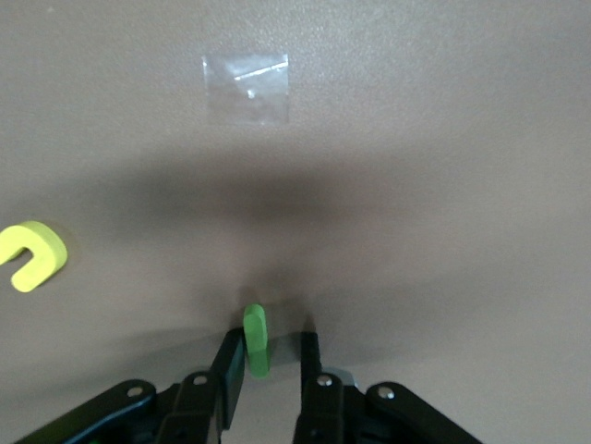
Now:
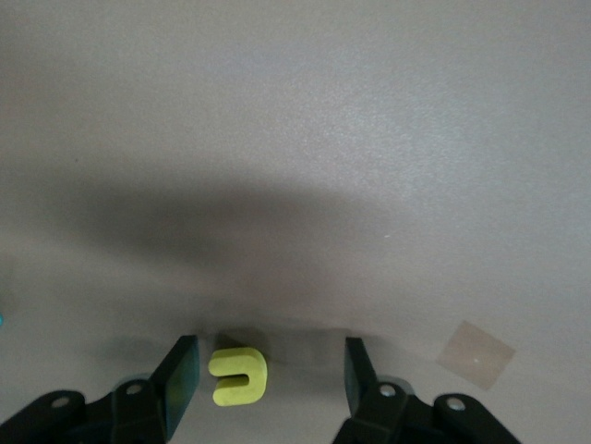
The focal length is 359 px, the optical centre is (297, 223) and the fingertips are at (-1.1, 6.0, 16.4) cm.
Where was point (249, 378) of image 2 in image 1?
[33, 253]
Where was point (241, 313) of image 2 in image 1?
out of view
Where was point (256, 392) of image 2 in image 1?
[43, 268]
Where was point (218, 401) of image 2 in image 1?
[19, 285]
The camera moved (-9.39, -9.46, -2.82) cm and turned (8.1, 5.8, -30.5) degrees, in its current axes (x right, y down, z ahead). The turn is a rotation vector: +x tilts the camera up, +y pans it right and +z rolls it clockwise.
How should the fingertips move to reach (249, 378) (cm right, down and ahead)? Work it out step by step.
In image 1: (33, 253)
Lens distortion: small
With the camera's turn undone = (33, 253) rotated by (-8.1, -5.8, 30.5) degrees = (-14, 147)
Shift in x = -14 - 249 = -263 px
Pixels from centre = -14 - 297 = -311 px
Depth = (focal length * move right - pixels from centre * move ahead) / shift = (359 * (-9.39) - (-311) * (-2.82)) / (-263) = (-3371.01 - 877.02) / (-263) = -4248.03 / (-263) = 16.2 cm
Right of the camera = (x - centre x) * depth / focal length = (249 - 297) * 16.2 / 359 = -2.2 cm
Down from the camera = (y - centre y) * depth / focal length = (378 - 223) * 16.2 / 359 = 7.0 cm
Offset = (right, down, depth) - fingertips = (-2.2, 7.0, 16.2) - (-1.1, 6.0, 16.4) = (-1.1, 1.0, -0.2) cm
Between the fingers? maybe
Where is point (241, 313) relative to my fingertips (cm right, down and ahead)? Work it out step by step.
In image 1: out of view, so can't triangulate
Estimated depth ~ 16.1 cm
Right of the camera = (x - centre x) * depth / focal length = (241 - 297) * 16.1 / 359 = -2.5 cm
Down from the camera = (y - centre y) * depth / focal length = (313 - 223) * 16.1 / 359 = 4.0 cm
Offset = (right, down, depth) - fingertips = (-2.5, 4.0, 16.1) - (-1.1, 6.0, 16.4) = (-1.4, -2.0, -0.3) cm
Between the fingers? no
